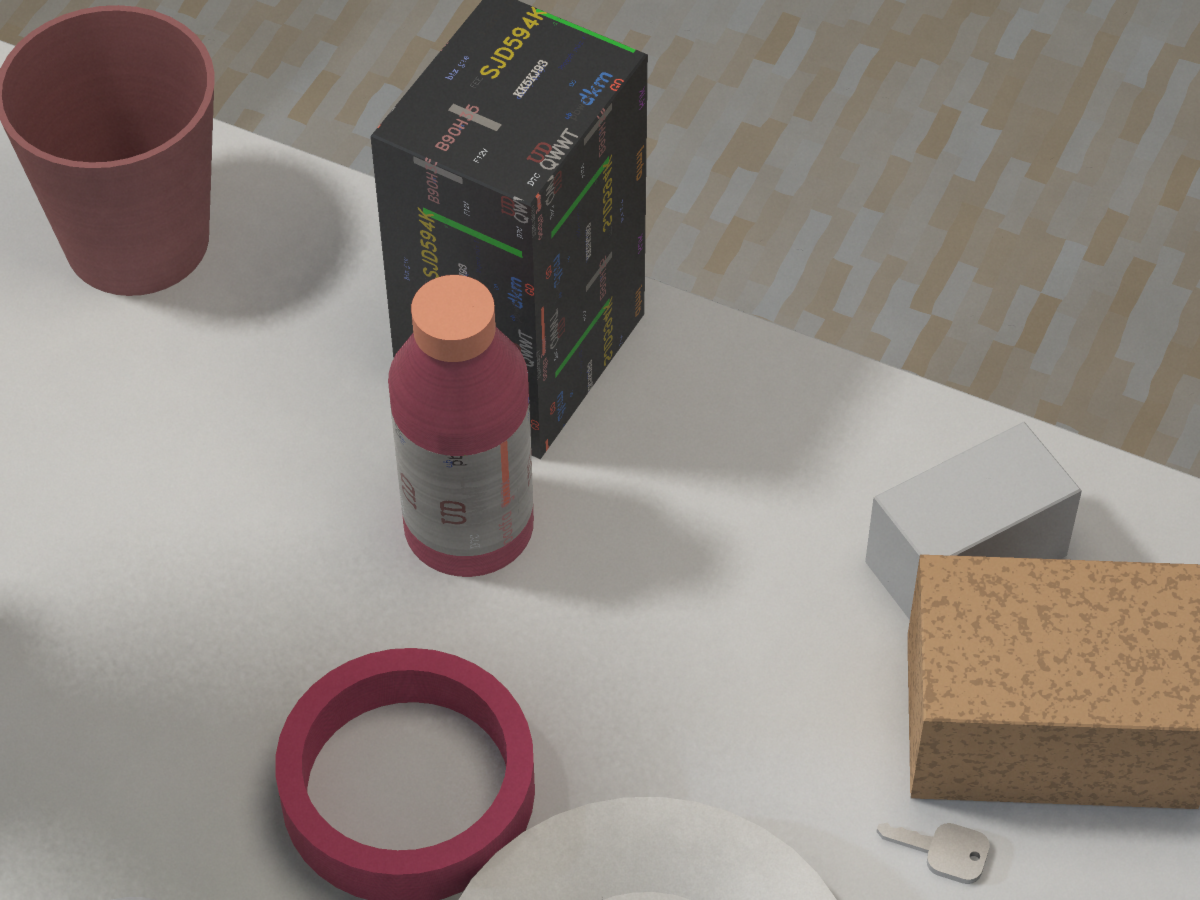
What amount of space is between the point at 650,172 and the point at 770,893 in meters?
1.519

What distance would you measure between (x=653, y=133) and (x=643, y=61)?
57.42 inches

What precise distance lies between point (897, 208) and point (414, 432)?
1.467m

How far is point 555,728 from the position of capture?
110.5cm

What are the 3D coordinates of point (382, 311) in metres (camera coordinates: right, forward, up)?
(-0.092, 1.222, 0.058)

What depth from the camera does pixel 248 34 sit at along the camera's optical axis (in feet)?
8.572

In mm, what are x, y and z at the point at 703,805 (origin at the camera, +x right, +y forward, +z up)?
(38, 1068, -131)

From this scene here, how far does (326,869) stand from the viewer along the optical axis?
3.473ft

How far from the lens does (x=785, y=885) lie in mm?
1052

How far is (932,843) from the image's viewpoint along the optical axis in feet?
3.515

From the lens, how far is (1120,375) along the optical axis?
93.92 inches

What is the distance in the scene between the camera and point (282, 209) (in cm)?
125.5

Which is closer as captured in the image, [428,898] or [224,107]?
[428,898]

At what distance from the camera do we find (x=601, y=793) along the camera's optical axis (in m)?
1.088

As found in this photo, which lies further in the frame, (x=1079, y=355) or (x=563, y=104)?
(x=1079, y=355)

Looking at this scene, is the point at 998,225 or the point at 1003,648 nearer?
the point at 1003,648

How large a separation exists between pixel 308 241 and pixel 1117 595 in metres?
0.389
